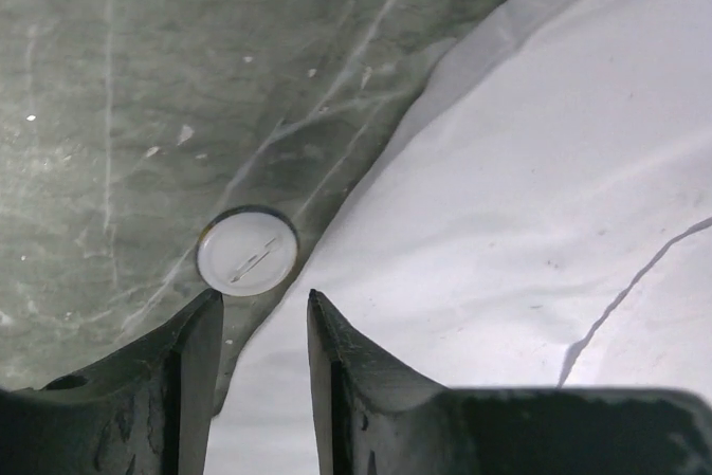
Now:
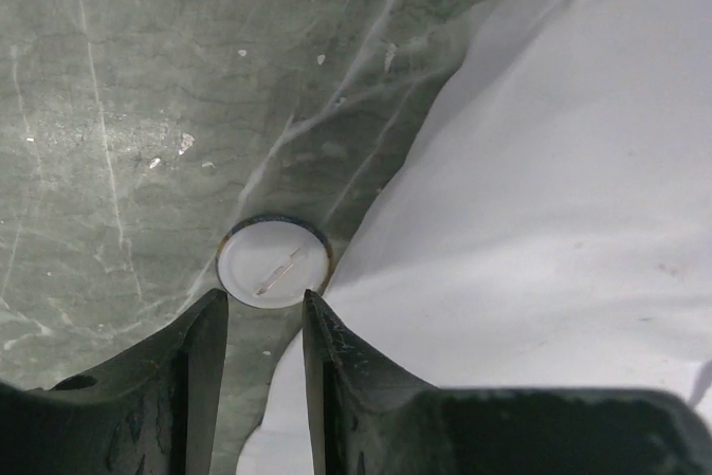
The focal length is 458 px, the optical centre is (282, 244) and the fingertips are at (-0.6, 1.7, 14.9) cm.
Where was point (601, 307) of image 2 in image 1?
[505, 296]
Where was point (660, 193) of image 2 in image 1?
[551, 202]
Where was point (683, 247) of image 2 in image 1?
[564, 246]
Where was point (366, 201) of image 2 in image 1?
[335, 199]
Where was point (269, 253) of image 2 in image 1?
[246, 243]
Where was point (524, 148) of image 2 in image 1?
[463, 161]
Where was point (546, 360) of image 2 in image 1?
[461, 344]
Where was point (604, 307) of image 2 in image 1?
[507, 296]
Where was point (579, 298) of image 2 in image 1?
[489, 289]
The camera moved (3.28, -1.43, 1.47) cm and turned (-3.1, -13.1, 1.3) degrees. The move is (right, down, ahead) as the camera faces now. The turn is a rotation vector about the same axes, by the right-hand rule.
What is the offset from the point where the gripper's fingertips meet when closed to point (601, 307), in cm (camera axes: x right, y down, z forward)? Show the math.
In image 1: (505, 296)
Lens distortion: small
With the camera's turn undone = (505, 296) rotated by (3.1, 13.1, -1.3) degrees = (653, 270)
Parallax in x = 653 − 601 = 52 px
Pixels from centre = 653 − 282 = 371 px
Depth = (focal length × move right − pixels from centre × move ahead) ÷ parallax = (458 × 3.28 − 371 × 1.47) ÷ 52 = (1502.24 − 545.37) ÷ 52 = 956.87 ÷ 52 = 18.4 cm
Right of the camera ≈ 13.0 cm
Down from the camera ≈ 2.6 cm
From the fingertips = (right, down, depth) − fingertips = (13.0, 2.6, 18.4) − (-0.6, 1.7, 14.9) = (13.6, 0.9, 3.5) cm
Between the fingers? no
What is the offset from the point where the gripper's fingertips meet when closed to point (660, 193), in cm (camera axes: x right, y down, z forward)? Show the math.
In image 1: (551, 202)
Lens distortion: small
With the camera's turn undone = (551, 202) rotated by (3.1, 13.1, -1.3) degrees = (718, 158)
Parallax in x = 718 − 660 = 58 px
Pixels from centre = 718 − 282 = 436 px
Depth = (focal length × move right − pixels from centre × move ahead) ÷ parallax = (458 × 3.28 − 436 × 1.47) ÷ 58 = (1502.24 − 640.92) ÷ 58 = 861.32 ÷ 58 = 14.9 cm
Right of the camera ≈ 12.5 cm
Down from the camera ≈ -1.7 cm
From the fingertips = (right, down, depth) − fingertips = (12.5, -1.7, 14.9) − (-0.6, 1.7, 14.9) = (13.1, -3.4, 0.0) cm
Between the fingers? no
